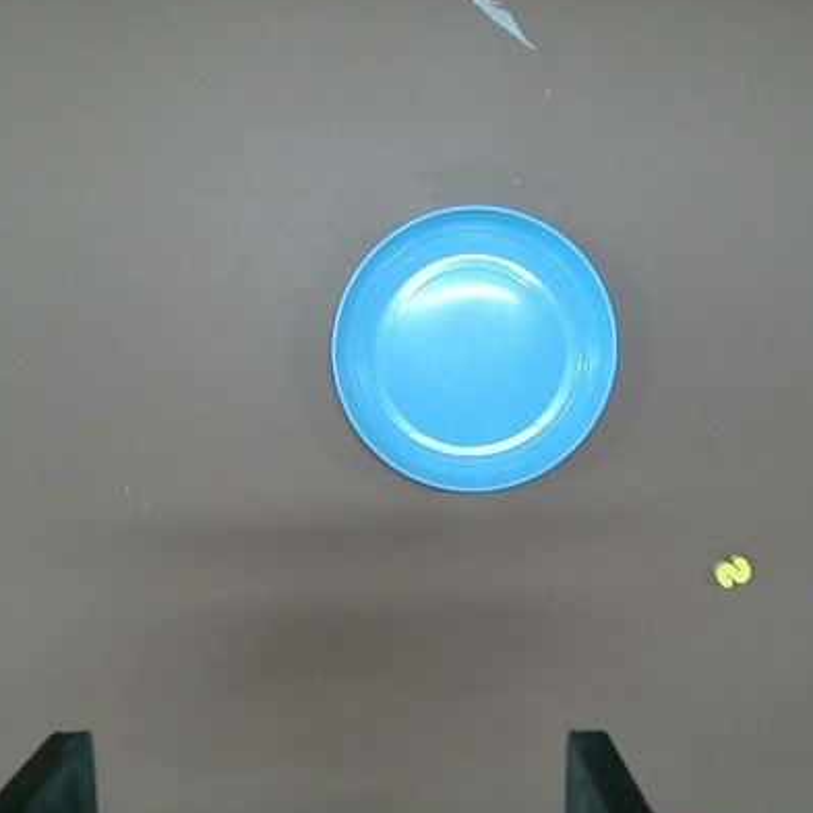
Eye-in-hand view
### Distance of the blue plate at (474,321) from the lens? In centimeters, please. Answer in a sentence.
The distance between the lens and the blue plate at (474,321) is 56.9 cm.

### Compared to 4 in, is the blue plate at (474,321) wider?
yes

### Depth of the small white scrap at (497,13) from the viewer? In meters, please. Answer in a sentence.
The small white scrap at (497,13) appears at a camera distance of 0.549 m.

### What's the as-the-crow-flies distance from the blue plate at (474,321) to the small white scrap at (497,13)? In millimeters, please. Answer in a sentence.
The distance separating the blue plate at (474,321) and the small white scrap at (497,13) is roughly 212 mm.

